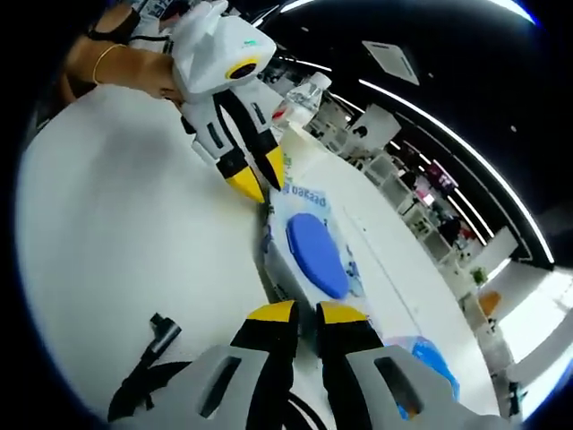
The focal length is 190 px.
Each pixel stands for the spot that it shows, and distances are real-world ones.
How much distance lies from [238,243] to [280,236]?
3.9 cm

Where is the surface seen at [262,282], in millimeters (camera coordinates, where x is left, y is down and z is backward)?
(34, 54, -149)

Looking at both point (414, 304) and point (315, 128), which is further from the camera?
point (315, 128)

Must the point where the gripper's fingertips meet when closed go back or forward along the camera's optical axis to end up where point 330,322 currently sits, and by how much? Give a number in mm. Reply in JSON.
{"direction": "back", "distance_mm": 46}

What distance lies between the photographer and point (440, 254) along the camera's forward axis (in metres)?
1.949

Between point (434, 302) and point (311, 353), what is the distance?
443 mm

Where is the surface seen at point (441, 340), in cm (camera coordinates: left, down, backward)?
(-29.7, 26.7, -26.5)

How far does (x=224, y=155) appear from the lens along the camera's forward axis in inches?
6.20

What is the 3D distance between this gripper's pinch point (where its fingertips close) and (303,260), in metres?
0.044

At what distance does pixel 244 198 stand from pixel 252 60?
0.149 m

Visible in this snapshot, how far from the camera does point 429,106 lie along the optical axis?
296.9 cm

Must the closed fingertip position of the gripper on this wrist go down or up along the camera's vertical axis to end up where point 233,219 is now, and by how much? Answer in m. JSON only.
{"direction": "up", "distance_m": 0.053}

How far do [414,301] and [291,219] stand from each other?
0.298 metres

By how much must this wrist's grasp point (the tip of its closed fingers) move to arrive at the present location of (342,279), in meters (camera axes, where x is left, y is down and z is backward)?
(-0.028, 0.010, -0.062)

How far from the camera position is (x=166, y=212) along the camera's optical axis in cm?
12.9

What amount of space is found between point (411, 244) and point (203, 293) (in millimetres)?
694

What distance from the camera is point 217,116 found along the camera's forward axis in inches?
5.67

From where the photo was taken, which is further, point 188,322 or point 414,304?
point 414,304

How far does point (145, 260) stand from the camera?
0.305 ft

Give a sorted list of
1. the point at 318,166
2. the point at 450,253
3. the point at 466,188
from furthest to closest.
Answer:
1. the point at 466,188
2. the point at 450,253
3. the point at 318,166

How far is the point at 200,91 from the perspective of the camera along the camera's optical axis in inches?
4.21

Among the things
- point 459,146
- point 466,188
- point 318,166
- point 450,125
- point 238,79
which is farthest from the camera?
point 466,188

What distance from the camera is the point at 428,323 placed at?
0.915 ft

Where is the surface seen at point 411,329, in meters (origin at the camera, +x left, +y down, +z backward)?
(-0.170, 0.178, -0.230)

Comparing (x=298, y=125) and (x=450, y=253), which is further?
(x=450, y=253)

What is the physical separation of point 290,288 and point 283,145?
0.185 meters

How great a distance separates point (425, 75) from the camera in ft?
6.916
